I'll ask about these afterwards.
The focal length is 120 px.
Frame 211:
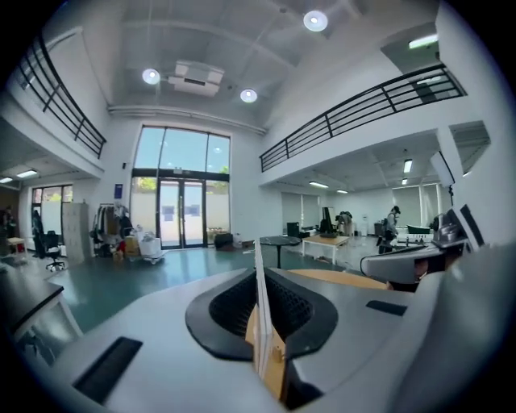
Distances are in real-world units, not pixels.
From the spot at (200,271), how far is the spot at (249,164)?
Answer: 3.89 m
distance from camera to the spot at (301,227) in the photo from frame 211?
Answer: 5.97 m
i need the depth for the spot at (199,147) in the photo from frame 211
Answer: 3.84 m
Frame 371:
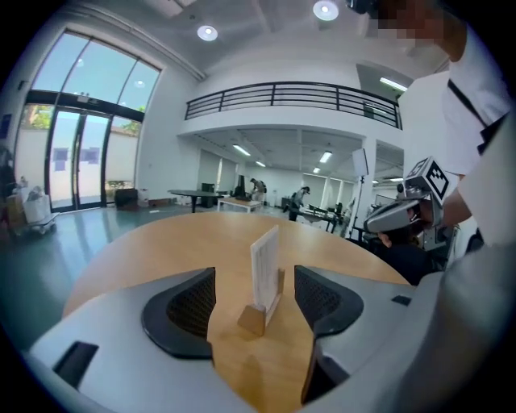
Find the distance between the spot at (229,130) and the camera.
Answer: 3.02 m
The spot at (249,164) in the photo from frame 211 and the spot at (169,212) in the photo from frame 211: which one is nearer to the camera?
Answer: the spot at (169,212) in the photo from frame 211
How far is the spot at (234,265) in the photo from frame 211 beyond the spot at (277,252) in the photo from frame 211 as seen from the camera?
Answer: 0.55 m
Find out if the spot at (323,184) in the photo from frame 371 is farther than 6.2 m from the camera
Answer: nope
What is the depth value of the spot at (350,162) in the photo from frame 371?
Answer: 3.54 m
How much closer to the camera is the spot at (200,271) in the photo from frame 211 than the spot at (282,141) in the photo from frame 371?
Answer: 1.20 m
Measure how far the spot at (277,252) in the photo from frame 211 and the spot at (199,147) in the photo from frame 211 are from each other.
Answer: 4.26 m
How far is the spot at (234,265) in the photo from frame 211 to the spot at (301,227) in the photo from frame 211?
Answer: 4.39 m
